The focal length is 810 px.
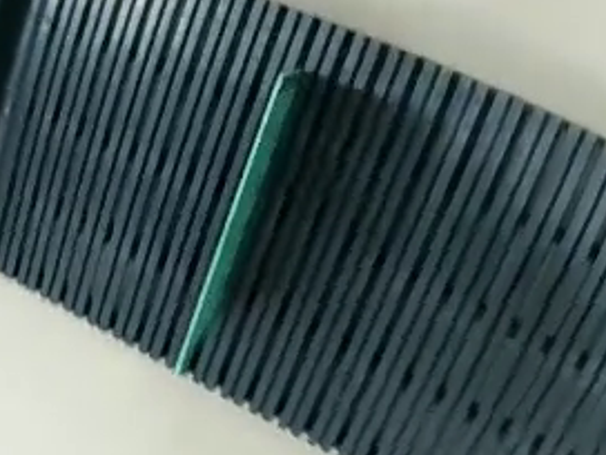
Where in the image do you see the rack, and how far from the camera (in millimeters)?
(466, 304), 332 millimeters

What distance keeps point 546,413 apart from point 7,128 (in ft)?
0.958

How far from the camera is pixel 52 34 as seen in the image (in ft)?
1.244

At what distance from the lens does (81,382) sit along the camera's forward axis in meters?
0.417

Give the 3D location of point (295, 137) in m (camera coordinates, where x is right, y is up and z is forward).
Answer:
(-0.003, 0.039, 0.348)

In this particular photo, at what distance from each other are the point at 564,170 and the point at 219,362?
18.0 centimetres

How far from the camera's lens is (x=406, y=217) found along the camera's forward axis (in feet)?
1.109

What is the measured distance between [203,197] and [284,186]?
0.041 m

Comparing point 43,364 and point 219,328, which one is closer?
point 219,328

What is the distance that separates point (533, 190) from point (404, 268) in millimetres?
64

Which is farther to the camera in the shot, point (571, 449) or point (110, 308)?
point (110, 308)

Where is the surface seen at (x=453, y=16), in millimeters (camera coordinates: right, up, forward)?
(66, 92, 342)

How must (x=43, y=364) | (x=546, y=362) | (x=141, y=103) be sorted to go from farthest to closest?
(x=43, y=364) > (x=141, y=103) > (x=546, y=362)

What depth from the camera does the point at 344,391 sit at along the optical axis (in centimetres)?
35.9

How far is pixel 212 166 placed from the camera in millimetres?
365

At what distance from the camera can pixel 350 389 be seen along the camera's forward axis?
0.356 meters

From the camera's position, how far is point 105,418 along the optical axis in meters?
0.417

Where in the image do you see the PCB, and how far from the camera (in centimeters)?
[241, 228], 35.4 centimeters

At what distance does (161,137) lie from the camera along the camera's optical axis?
1.204 ft
